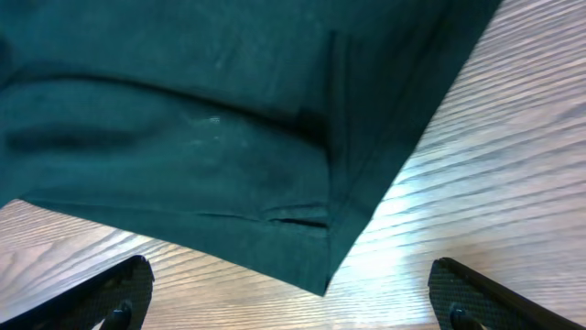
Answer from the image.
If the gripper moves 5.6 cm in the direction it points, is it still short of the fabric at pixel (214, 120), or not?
Yes
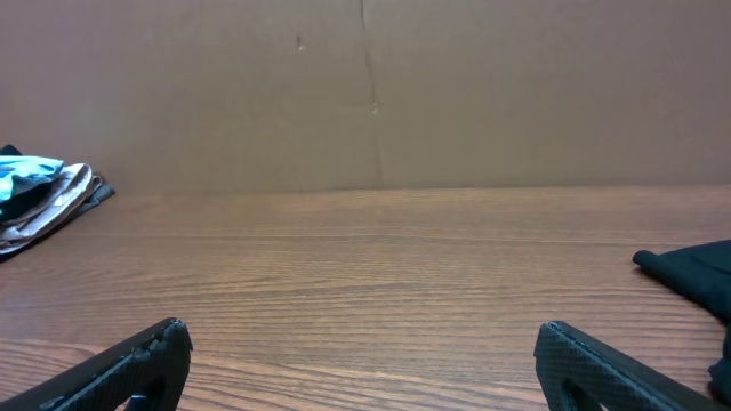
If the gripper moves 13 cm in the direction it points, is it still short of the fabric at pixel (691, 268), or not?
Yes
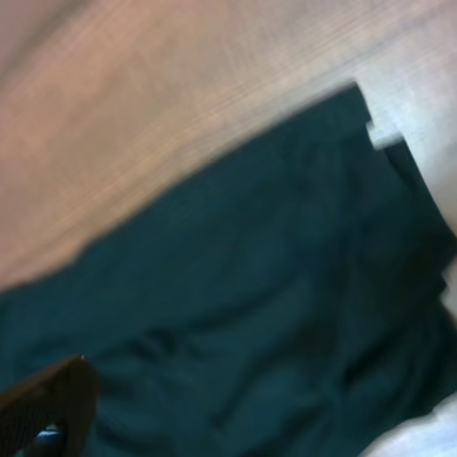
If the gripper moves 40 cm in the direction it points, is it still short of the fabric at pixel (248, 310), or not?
No
